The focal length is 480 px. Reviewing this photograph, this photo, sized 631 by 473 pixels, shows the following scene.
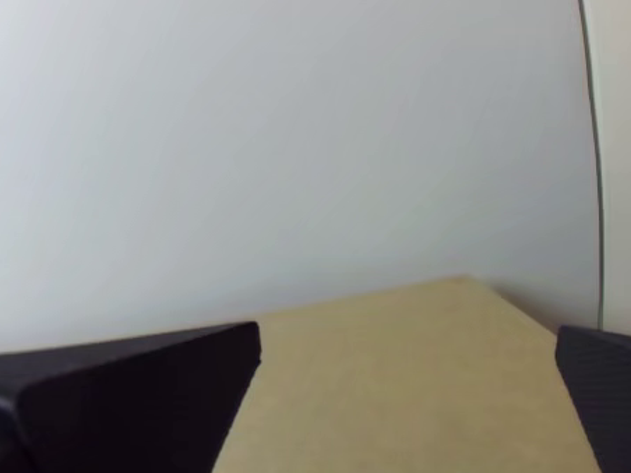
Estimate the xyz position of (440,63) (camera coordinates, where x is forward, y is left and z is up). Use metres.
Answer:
(0.576, -0.156, 0.225)

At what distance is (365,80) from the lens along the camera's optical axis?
1.868ft

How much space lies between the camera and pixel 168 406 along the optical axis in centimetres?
7.6

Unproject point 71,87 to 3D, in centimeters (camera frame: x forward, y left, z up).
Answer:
(52.2, 31.1, 17.6)

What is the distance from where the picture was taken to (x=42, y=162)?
1.762 ft

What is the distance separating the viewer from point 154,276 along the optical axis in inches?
23.00

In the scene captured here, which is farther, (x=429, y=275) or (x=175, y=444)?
(x=429, y=275)

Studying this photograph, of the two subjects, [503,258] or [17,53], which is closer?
[17,53]

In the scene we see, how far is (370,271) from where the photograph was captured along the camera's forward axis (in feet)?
2.030

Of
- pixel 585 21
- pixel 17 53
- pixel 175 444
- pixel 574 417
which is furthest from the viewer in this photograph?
pixel 585 21

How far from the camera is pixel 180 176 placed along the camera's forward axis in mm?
564

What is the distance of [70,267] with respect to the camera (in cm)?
56.9

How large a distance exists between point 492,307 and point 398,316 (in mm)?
99

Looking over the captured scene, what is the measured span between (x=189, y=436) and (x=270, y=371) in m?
0.352

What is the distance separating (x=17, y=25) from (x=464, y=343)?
0.646 metres

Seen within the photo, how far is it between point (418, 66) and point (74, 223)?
48.2 cm

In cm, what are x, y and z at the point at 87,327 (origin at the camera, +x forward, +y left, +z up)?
(58.6, 31.1, -12.1)

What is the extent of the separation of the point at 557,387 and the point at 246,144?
428 mm

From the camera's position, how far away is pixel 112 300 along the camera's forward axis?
584mm

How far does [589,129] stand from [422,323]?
0.419 m

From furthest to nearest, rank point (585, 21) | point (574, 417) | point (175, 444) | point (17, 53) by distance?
point (585, 21)
point (17, 53)
point (574, 417)
point (175, 444)

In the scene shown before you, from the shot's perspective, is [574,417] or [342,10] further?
[342,10]

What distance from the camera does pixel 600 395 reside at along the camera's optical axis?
79 mm
